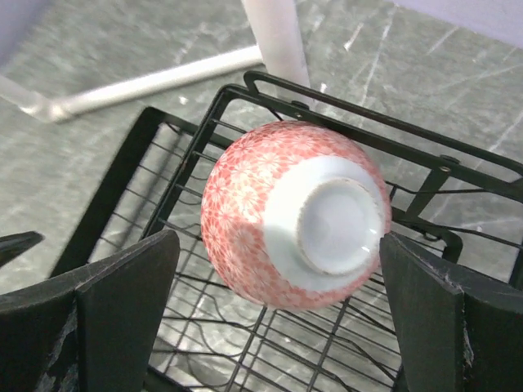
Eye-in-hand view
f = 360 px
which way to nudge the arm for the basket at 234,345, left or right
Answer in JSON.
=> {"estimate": "left"}
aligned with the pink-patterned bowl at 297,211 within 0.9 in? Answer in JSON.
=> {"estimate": true}
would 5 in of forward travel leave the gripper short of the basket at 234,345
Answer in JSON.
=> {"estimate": false}
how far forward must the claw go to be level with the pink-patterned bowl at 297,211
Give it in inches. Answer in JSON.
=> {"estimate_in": 0.7}
